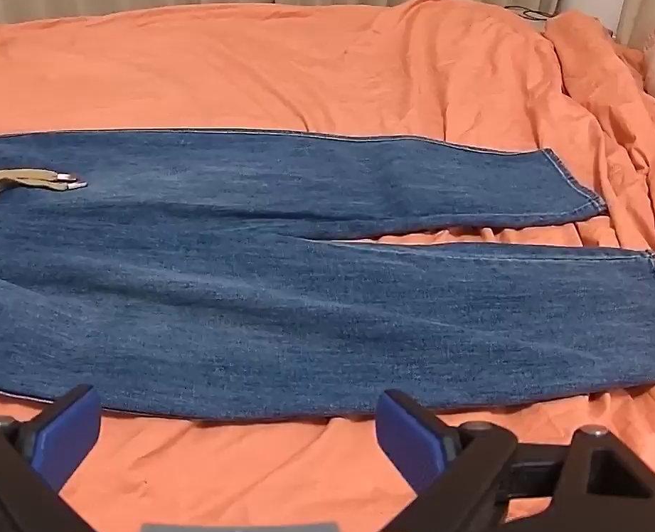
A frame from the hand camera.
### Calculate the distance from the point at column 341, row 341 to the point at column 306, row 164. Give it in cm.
28.6

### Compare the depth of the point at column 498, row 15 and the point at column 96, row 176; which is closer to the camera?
point at column 96, row 176

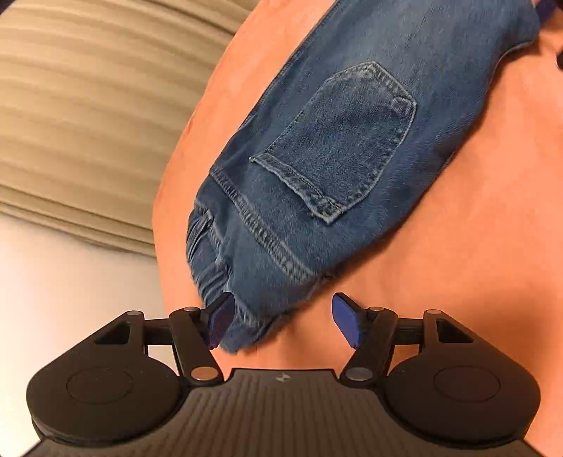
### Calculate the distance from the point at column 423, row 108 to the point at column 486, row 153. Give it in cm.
5.0

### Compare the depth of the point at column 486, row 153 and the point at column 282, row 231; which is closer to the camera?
point at column 486, row 153

